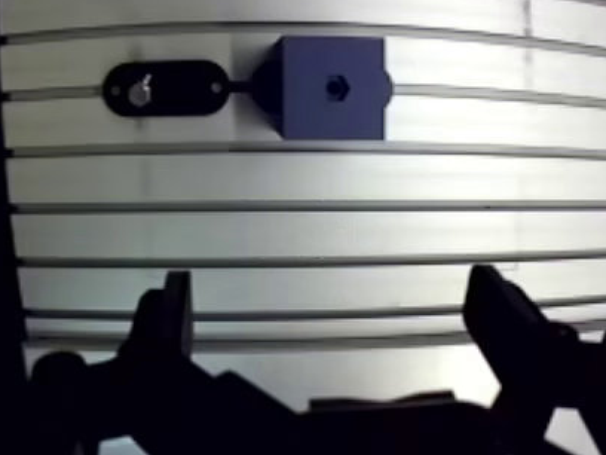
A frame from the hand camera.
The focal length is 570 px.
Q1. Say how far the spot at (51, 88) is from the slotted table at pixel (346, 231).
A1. It comes to 28.2 cm.

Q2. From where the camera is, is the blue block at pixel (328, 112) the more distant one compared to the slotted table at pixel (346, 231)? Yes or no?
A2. No.

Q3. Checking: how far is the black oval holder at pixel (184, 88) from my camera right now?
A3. 43.8 cm or so.

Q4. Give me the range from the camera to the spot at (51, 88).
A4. Around 43.7 cm.

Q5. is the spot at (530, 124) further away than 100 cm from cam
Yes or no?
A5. No.

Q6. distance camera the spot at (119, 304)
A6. 48.8 cm, roughly.

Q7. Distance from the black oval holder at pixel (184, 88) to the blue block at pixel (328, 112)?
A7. It's about 12.2 cm.

